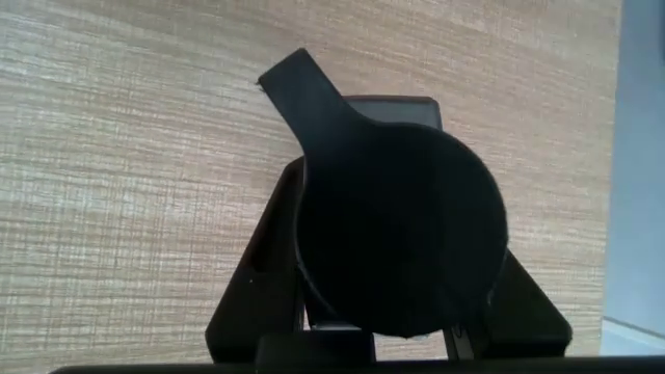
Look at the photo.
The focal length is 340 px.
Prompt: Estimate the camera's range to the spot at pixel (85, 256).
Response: 14.9 cm

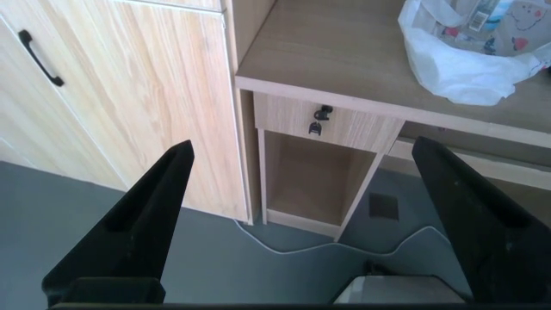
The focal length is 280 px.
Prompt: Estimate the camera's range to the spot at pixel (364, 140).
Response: 59.2 cm

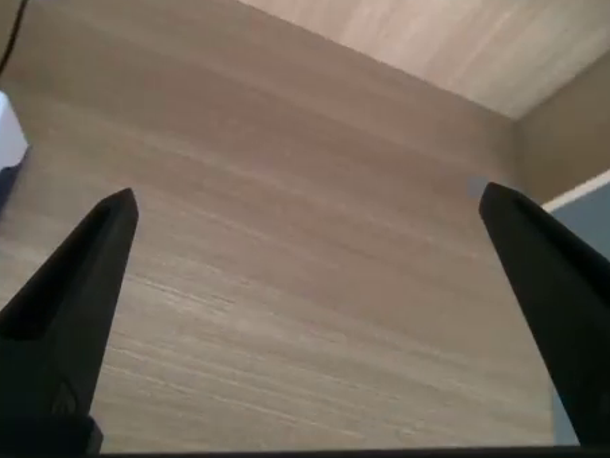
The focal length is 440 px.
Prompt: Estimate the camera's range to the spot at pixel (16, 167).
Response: 32.7 cm

